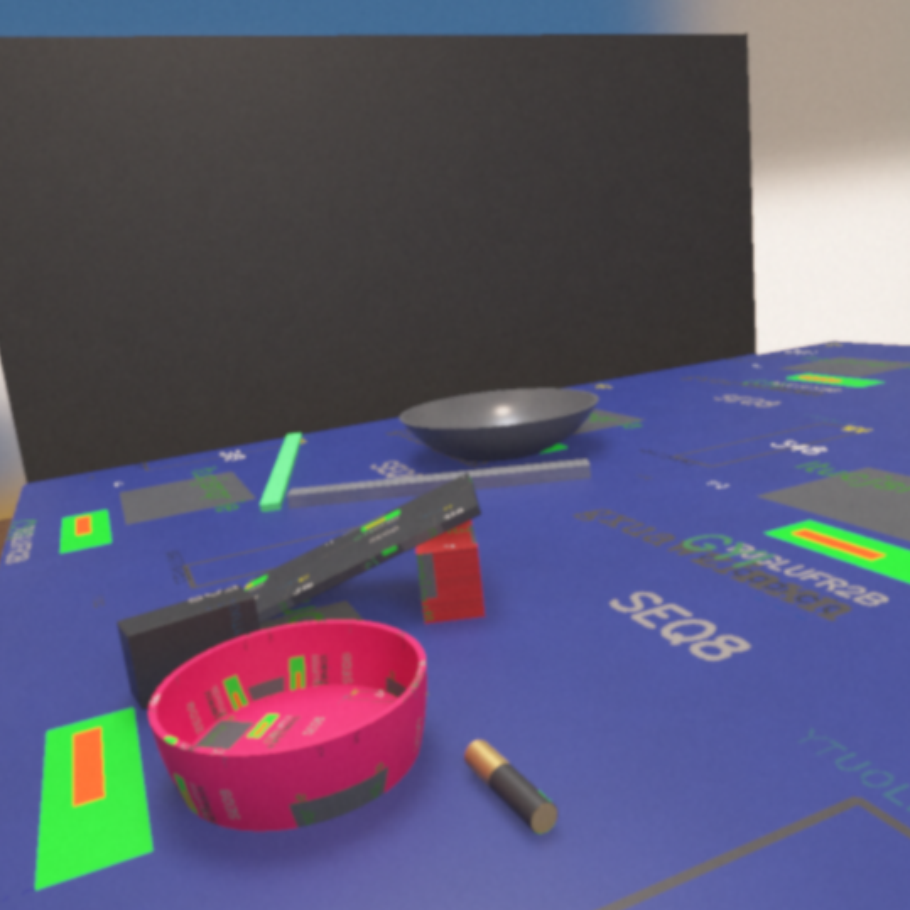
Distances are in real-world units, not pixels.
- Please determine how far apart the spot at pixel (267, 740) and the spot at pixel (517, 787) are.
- 11 cm
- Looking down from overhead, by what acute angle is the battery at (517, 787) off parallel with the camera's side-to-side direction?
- 63°
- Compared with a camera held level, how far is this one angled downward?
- 13°
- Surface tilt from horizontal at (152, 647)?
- 90°
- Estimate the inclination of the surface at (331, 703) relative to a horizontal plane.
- 0°
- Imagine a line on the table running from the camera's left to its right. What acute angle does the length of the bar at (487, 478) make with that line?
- 0°
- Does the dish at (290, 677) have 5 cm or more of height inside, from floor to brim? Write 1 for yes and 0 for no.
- 0
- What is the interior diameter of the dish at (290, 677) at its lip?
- 10 cm
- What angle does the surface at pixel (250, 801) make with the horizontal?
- 79°
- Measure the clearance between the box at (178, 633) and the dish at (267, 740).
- 3 cm
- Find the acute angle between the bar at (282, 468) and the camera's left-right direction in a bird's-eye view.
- 83°
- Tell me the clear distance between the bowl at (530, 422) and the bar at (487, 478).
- 3 cm
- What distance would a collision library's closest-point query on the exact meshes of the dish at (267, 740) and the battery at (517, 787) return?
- 2 cm
